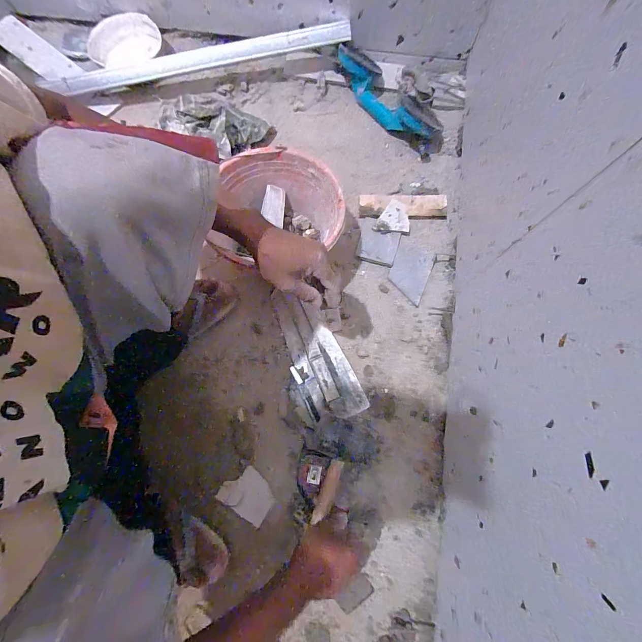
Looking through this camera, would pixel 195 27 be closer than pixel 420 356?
No

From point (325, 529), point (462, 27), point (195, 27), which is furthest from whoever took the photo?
point (195, 27)

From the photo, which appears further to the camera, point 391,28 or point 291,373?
point 391,28

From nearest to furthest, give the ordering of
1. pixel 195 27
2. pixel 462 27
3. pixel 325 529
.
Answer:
pixel 325 529 → pixel 462 27 → pixel 195 27

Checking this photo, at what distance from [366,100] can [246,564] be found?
1015mm

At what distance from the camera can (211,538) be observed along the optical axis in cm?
54.1

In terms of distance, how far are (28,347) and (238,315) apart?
0.426 m

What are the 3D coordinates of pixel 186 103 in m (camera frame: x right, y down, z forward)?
(-0.299, -0.482, 0.684)

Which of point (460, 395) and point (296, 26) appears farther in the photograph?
point (296, 26)

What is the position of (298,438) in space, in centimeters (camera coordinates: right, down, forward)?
(-4.3, 22.4, 58.7)

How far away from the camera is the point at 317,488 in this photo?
1.829 ft

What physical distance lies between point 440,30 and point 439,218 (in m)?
0.436

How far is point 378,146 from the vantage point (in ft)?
2.412

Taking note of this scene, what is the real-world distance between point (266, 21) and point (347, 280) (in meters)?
0.661

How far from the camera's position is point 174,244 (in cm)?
26.6

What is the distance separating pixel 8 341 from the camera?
194mm

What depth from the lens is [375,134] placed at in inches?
29.25

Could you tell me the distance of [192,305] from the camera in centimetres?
61.9

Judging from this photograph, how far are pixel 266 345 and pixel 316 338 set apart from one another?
0.103 metres

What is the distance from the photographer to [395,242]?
0.668 meters

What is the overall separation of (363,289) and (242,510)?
48.6 cm

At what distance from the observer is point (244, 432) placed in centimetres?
59.3

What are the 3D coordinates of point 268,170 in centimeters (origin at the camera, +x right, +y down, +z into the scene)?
(-9.9, -28.6, 58.6)
